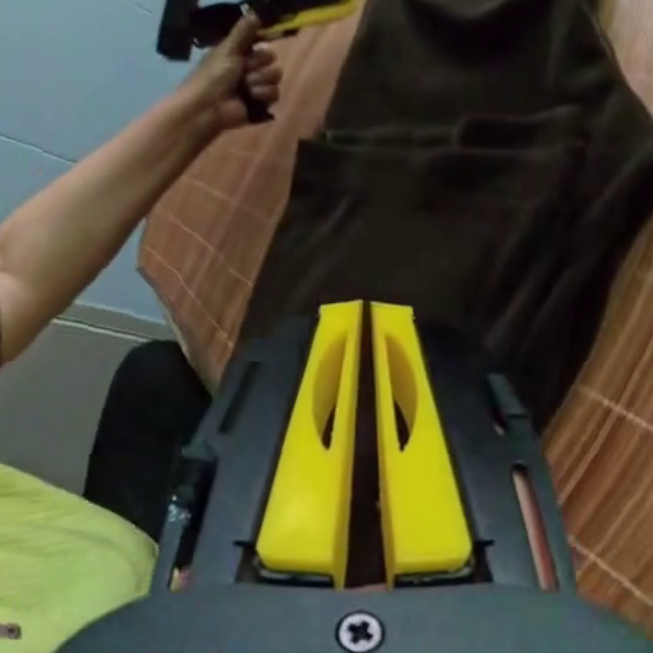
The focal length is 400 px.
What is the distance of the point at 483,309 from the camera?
197 millimetres

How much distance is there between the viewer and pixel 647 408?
0.495 ft

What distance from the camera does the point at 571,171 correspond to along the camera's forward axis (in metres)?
0.17

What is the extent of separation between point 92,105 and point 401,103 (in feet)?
3.76

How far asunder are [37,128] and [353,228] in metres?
1.20

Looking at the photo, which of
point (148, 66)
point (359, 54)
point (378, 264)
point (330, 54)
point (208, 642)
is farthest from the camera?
point (148, 66)

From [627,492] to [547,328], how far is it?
0.09 metres

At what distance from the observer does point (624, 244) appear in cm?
16.6

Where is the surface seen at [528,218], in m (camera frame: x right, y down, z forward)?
(0.099, -0.054, 0.179)

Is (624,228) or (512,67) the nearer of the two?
(624,228)

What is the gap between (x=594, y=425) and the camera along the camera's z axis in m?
0.17

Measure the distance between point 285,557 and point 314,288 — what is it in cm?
25.2

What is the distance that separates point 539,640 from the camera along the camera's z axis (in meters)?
0.04

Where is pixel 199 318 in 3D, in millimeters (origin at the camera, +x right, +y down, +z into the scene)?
(-160, -10, 496)

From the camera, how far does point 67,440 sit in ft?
4.64

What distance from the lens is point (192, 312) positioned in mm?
515

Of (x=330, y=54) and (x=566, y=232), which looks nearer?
(x=566, y=232)

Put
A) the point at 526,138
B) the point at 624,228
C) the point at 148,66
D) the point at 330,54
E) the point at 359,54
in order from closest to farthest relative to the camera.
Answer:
the point at 624,228
the point at 526,138
the point at 359,54
the point at 330,54
the point at 148,66

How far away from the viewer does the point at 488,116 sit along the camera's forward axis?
21.8 centimetres

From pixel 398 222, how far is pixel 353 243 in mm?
40

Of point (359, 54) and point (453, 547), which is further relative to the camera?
point (359, 54)

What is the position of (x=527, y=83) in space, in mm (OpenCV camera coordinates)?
(128, -161, 215)

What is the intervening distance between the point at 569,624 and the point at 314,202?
1.097 ft
